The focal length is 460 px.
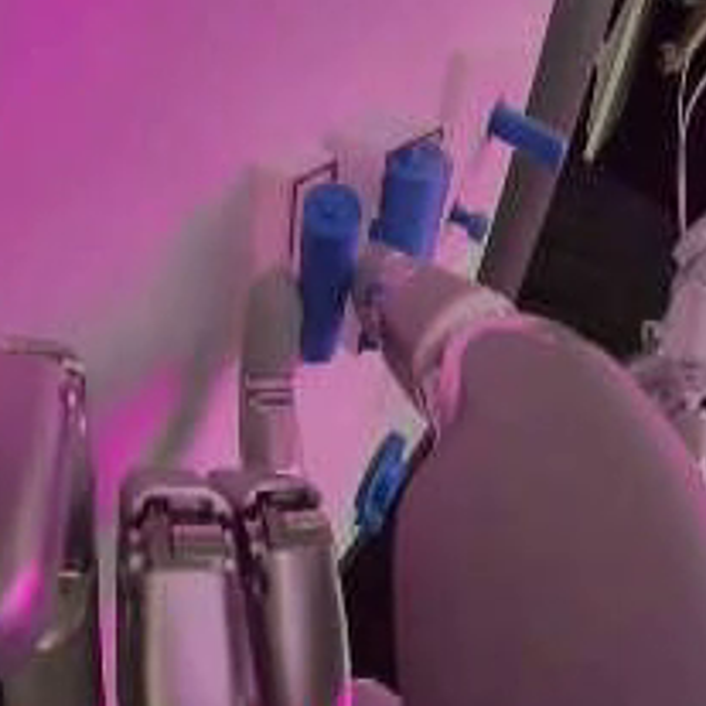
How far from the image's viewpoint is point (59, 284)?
0.265 feet

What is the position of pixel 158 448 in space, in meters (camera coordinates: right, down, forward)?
(-0.057, 0.021, 0.125)

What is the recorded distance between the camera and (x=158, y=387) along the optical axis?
0.383ft

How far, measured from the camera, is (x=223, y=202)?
0.368 feet

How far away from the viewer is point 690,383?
0.312m

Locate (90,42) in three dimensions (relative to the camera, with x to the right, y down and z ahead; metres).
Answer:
(-0.046, -0.045, 0.068)

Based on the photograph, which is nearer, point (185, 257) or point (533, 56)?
point (185, 257)

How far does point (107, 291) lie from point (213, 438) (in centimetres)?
6.6

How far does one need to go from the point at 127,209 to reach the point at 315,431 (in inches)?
5.70

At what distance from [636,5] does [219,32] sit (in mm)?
1804

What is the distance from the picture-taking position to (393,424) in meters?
0.346

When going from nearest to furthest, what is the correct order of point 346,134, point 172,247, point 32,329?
point 32,329 → point 172,247 → point 346,134

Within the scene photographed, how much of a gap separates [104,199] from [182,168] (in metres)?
0.020

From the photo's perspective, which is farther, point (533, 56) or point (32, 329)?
point (533, 56)

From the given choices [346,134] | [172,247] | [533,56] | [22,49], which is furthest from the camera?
[533,56]

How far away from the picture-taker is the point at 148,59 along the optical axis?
79mm

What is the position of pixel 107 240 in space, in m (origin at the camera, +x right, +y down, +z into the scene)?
(-0.051, -0.020, 0.087)

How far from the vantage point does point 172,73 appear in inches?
3.34

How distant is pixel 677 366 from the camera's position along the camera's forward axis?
0.317m

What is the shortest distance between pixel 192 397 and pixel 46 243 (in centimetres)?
6.3

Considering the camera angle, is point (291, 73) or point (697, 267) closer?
point (291, 73)

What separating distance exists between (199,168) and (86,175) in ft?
0.095

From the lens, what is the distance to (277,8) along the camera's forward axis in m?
0.100
